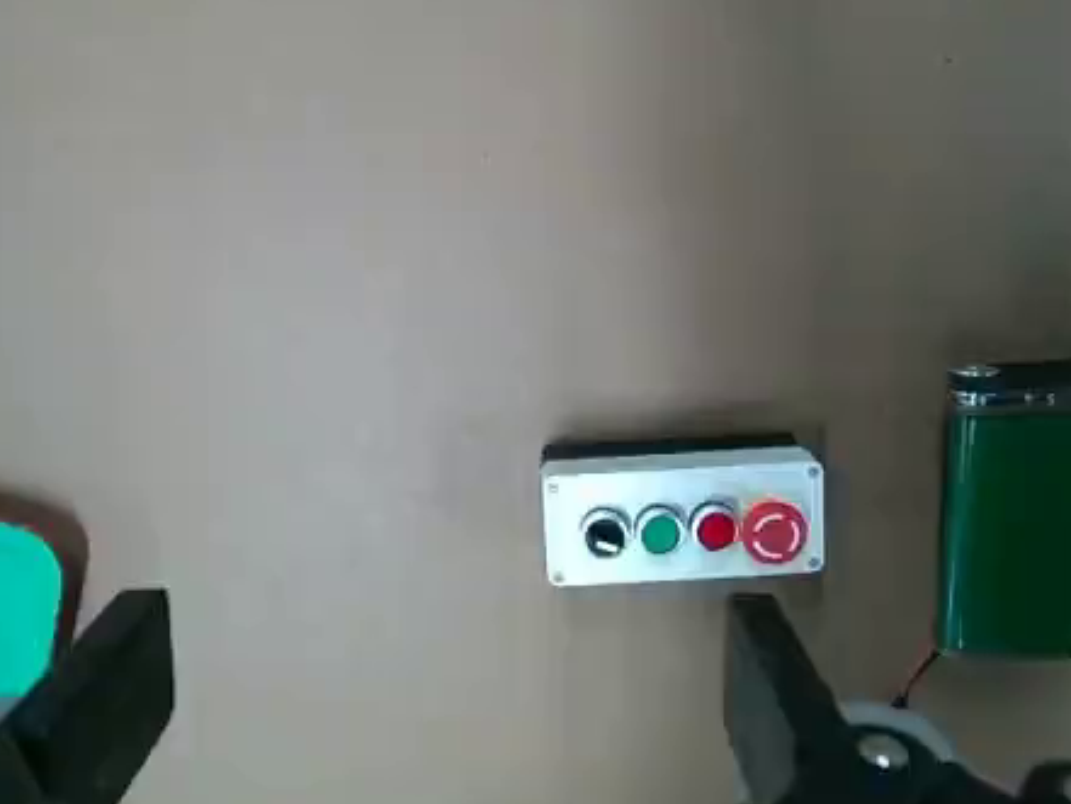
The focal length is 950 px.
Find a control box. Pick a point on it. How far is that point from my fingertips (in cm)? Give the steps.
Where the fingertips would meet: pixel (454, 608), depth ≈ 15.6 cm
Control box: pixel (637, 513), depth ≈ 57.2 cm
Ahead = object depth - fingertip depth = 57.2 - 15.6 = 41.6 cm
Right of the fingertips ≈ 8.9 cm
Down from the fingertips ≈ 7.7 cm
Distance = √(ahead² + right² + down²) = √(41.6² + 8.9² + 7.7²) = 43.2 cm
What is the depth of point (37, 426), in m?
0.648
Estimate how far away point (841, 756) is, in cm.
9.6
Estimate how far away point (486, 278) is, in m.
0.624
